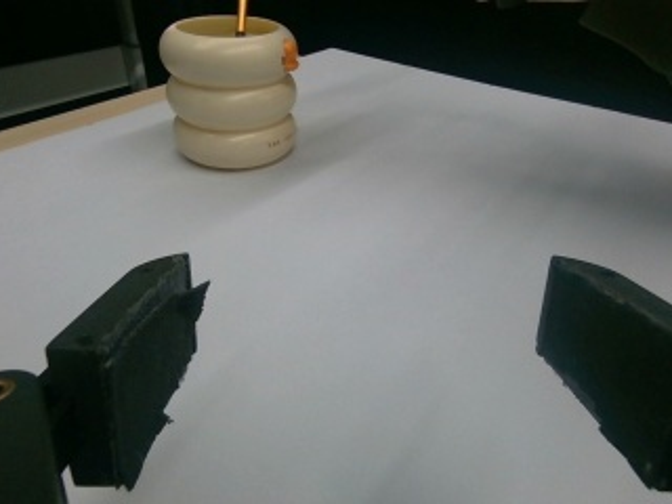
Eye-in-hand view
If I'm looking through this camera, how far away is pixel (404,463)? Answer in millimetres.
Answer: Somewhere near 187 millimetres.
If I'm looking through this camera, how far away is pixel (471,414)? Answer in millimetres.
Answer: Somewhere near 207 millimetres.
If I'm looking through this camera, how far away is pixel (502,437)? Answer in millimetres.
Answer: Somewhere near 199 millimetres.
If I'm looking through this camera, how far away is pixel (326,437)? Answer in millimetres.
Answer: Somewhere near 193 millimetres.
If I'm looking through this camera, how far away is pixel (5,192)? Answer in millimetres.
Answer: Somewhere near 325 millimetres.
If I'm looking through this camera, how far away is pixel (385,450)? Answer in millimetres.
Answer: Somewhere near 190 millimetres.
